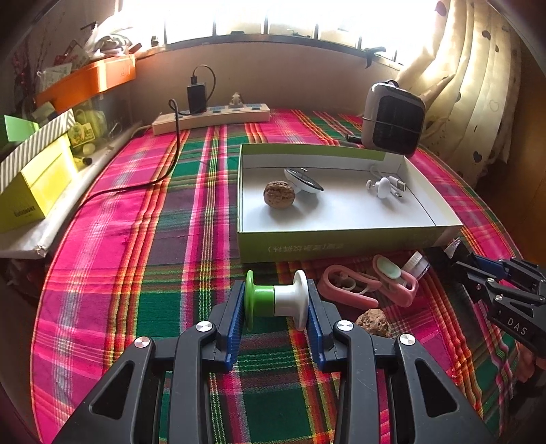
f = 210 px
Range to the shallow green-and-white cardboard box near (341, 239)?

6.0 inches

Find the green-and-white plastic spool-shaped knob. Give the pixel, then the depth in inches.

(277, 301), 3.9 inches

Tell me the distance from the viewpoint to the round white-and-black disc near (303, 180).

8.0 inches

